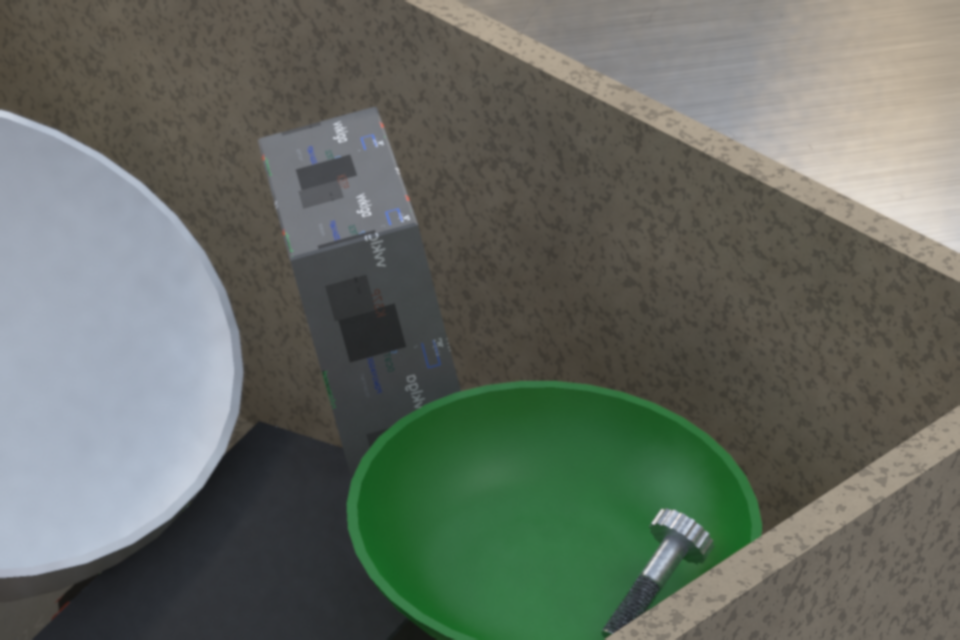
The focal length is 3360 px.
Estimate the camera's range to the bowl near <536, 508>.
roughly 1.021 m
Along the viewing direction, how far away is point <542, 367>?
roughly 1.139 m
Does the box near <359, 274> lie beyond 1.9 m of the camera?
no
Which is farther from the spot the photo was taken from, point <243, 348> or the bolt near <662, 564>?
point <243, 348>
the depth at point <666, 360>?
roughly 1.090 m
